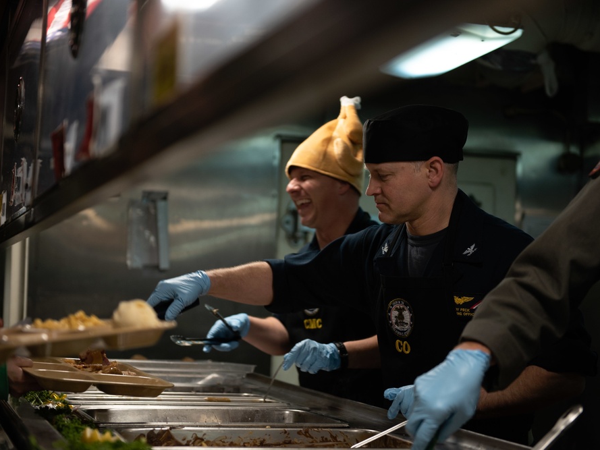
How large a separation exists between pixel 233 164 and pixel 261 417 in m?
2.65

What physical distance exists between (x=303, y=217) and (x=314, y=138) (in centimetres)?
37

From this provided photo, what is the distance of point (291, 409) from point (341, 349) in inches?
17.4

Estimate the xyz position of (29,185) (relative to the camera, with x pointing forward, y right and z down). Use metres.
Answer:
(1.70, -0.67, -0.10)

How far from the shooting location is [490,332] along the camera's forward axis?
4.67ft

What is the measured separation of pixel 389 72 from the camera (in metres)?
3.09

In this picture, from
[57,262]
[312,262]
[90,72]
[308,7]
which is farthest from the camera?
[57,262]

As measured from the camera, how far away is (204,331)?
14.5ft

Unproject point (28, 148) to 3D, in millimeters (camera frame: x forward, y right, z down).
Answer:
(1797, -714, -202)

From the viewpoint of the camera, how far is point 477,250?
206cm

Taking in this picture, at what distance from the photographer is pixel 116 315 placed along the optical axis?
1288 millimetres

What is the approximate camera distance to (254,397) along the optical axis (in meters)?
2.52

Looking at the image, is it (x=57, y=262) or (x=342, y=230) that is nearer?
(x=342, y=230)

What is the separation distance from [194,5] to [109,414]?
4.87 ft

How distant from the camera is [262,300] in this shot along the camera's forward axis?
2.66 meters

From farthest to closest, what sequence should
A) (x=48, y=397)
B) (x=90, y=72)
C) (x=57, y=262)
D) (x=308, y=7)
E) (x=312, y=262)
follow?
(x=57, y=262) > (x=312, y=262) > (x=48, y=397) > (x=90, y=72) > (x=308, y=7)

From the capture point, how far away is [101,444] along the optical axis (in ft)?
4.37

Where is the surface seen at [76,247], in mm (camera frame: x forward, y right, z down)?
(4222, -1380, 142)

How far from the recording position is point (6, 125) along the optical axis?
2.41m

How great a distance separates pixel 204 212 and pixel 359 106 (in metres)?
1.60

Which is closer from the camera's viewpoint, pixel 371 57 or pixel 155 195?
pixel 371 57

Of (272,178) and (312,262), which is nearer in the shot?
(312,262)

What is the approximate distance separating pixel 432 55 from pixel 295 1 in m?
2.25
